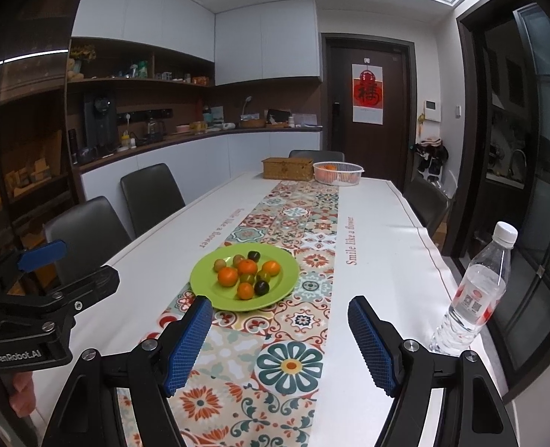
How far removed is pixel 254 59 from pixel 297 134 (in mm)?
862

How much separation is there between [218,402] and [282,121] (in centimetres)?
227.4

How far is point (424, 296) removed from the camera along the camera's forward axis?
0.372m

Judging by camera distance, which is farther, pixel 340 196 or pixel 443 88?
pixel 443 88

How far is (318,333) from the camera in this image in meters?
0.326

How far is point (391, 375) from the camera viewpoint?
6.2 cm

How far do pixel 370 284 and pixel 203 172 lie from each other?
64.90 inches

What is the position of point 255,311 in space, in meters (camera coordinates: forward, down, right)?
(0.379, 0.152, -0.035)

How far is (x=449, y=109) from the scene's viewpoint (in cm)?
148.8

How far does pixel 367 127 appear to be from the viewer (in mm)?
2178

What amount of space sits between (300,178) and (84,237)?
3.477ft

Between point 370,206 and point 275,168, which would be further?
point 275,168

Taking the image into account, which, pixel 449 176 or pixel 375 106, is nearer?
pixel 449 176

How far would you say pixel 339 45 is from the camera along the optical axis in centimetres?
186.6

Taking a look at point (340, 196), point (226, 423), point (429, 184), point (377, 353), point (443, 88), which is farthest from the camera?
point (443, 88)

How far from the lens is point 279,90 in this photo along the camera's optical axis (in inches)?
81.76

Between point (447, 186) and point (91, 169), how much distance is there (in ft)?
8.543

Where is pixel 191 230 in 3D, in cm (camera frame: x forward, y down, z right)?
(68.4, 2.0, -26.1)

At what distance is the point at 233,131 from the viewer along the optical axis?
2.109m

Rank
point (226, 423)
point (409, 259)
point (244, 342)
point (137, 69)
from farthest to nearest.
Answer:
point (137, 69) → point (409, 259) → point (244, 342) → point (226, 423)

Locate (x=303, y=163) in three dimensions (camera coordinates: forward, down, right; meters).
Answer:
(1.127, -0.304, 0.144)

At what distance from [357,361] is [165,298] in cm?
36.5

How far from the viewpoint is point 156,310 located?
0.371 m
